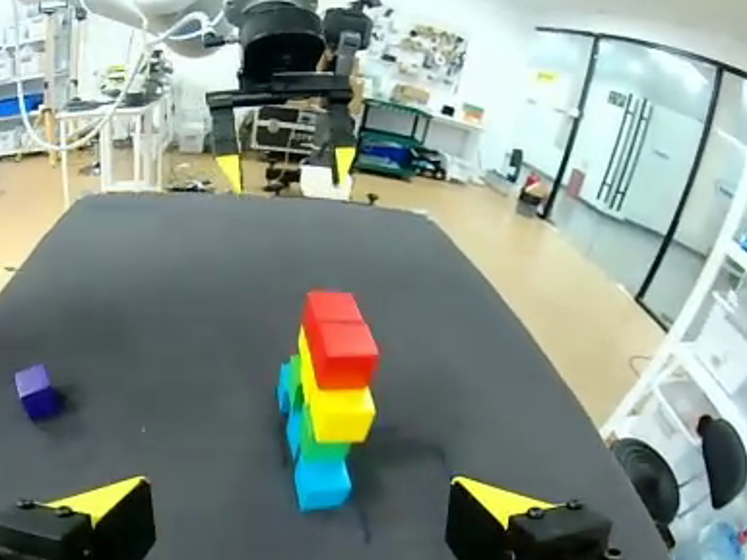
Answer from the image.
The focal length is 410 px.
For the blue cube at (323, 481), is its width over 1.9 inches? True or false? False
